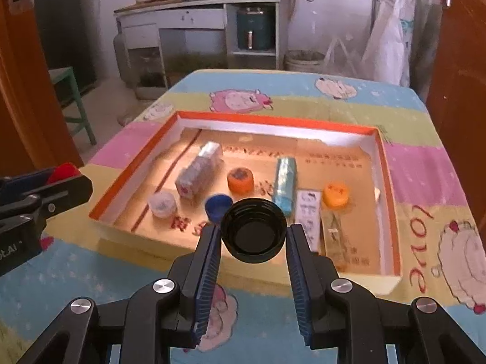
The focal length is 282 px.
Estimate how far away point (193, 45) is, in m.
2.00
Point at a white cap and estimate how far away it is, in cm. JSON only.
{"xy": [162, 202], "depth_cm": 29.1}
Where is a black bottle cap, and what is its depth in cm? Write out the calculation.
Pixel: (254, 234)
Endpoints: (253, 197), (253, 263)
Size in pixels = 263 - 197 = 66 px
Actual size ~ 3.0 cm
Depth = focal length * actual size / size in pixels = 282 * 3.0 / 66 = 12.8 cm
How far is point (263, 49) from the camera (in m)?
1.72
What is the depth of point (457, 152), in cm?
70.3
